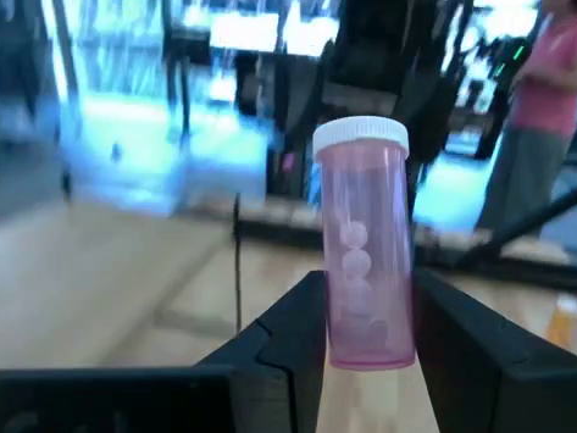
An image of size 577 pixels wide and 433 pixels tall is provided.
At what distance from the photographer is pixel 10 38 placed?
3.638 m

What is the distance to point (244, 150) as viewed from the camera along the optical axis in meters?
3.811

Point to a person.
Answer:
[553,107]

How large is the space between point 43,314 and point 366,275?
0.879ft

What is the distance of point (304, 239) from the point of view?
690 mm

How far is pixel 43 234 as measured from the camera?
0.388 meters

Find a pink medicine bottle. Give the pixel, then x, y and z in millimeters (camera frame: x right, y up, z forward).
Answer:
[362,229], at (19, -3, 97)

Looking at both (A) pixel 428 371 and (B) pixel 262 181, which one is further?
(B) pixel 262 181

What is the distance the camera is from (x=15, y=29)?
366.0 centimetres

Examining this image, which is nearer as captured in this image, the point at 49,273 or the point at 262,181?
the point at 49,273

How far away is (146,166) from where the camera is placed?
3.385 meters

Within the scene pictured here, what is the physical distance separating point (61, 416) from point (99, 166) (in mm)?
3734

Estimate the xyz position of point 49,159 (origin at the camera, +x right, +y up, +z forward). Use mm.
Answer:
(-1994, 482, 3541)

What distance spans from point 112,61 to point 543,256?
4.604 meters

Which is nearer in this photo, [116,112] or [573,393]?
[573,393]

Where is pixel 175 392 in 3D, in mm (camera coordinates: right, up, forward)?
(-10, -16, 37)

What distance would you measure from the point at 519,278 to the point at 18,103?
14.276 ft

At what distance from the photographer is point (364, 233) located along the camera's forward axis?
0.097m

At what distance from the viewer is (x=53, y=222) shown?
0.409 metres
